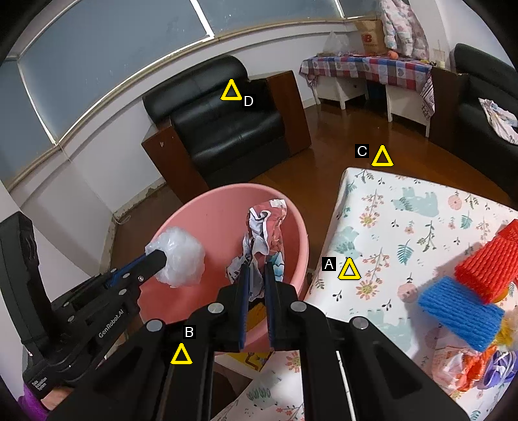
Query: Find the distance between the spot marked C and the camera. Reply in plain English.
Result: The distance from the camera to the spot marked C is 971 mm.
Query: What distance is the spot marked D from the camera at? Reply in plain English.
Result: The range from the camera to the spot marked D is 1201 mm.
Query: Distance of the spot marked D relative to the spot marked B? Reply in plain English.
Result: The direct distance between the spot marked B and the spot marked D works out to 1516 mm.
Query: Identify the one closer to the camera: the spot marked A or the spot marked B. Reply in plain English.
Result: Looking at the spot marked A and the spot marked B, what sits nearer the lens is the spot marked B.
